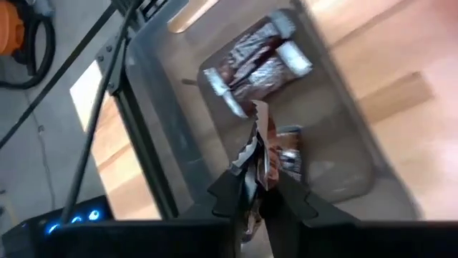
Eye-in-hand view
Quick one: depth of the brown bar @ (265, 153) in cm?
8.5 cm
How far above or below the gripper's pointing line does the brown bar @ (265, 153) sit in the in-hand camera in cm?
Up: 1.8 cm
